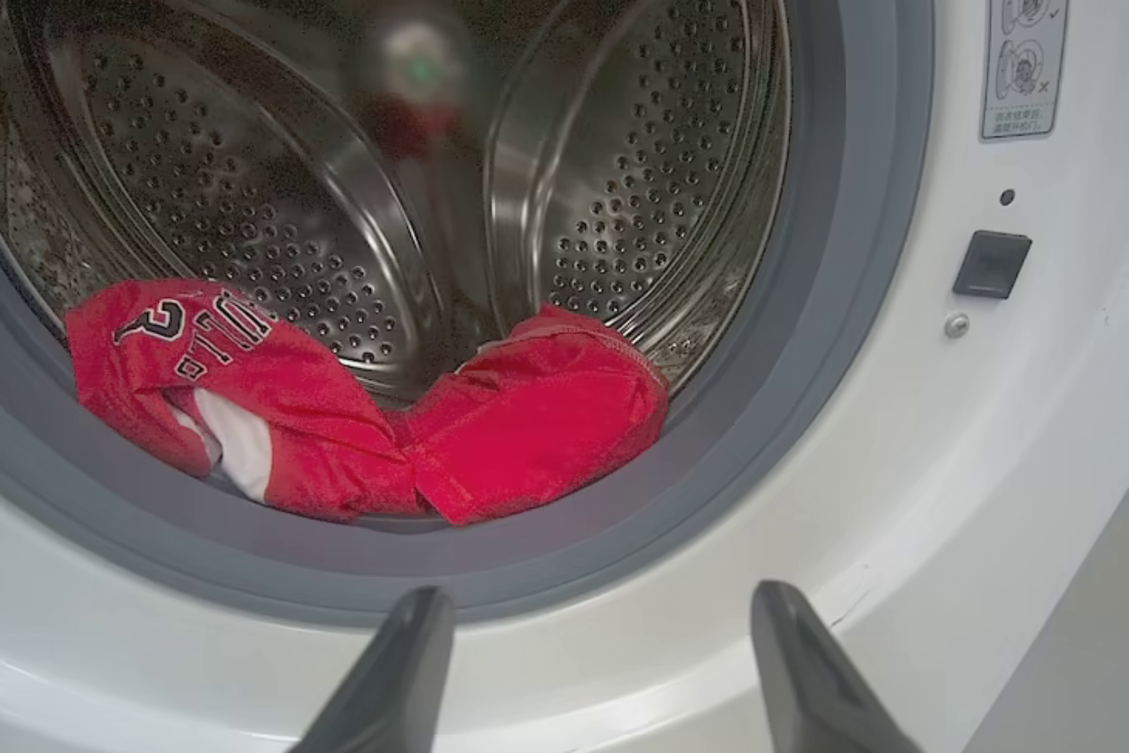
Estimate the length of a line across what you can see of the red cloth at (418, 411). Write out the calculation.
Real size ≈ 22.1 cm
Endpoints: (77, 387), (659, 429)
Size in pixels = √((659 − 77)² + (429 − 387)²) = 584 px
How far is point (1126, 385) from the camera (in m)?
0.265
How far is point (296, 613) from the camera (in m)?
0.293
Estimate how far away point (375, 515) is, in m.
0.329
